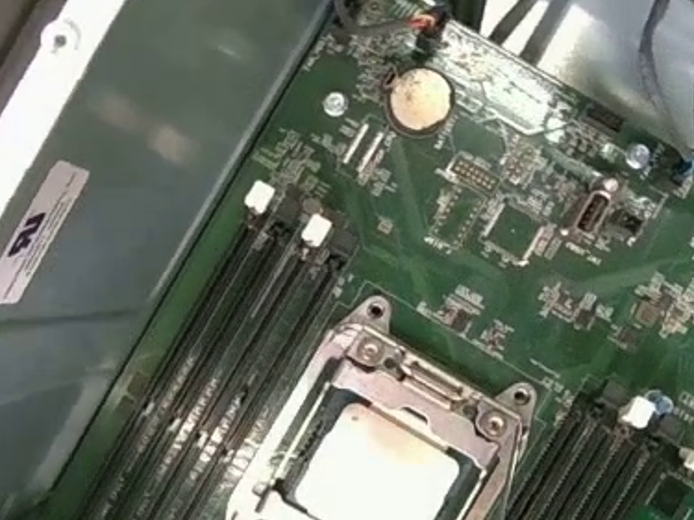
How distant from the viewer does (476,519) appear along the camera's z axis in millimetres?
238

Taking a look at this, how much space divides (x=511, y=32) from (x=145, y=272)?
149 mm

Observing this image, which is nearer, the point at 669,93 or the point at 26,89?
the point at 26,89

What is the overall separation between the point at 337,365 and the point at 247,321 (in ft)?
0.109

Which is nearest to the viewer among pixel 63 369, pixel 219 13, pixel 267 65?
pixel 219 13

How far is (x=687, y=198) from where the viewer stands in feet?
0.802

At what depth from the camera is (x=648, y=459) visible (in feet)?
0.775

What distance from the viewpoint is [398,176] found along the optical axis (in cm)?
24.5

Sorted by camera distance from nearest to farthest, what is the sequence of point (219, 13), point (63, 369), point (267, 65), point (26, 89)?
point (26, 89)
point (219, 13)
point (63, 369)
point (267, 65)

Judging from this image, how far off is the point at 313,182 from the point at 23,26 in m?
0.152

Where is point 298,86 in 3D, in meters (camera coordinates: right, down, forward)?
(-0.016, -0.058, 0.247)

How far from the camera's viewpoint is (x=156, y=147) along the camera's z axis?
0.170 meters

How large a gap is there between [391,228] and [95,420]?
0.119m

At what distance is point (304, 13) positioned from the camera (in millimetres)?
227

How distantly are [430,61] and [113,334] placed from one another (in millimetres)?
134

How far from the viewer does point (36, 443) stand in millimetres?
212

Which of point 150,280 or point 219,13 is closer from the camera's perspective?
point 219,13

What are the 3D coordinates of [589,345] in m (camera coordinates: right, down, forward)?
(0.080, 0.028, 0.242)

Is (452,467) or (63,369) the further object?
(452,467)

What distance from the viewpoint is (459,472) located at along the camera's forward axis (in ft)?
0.772

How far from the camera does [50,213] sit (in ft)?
0.449

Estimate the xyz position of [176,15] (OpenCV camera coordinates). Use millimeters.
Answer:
(-33, -47, 143)

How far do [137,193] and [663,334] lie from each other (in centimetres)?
17.3
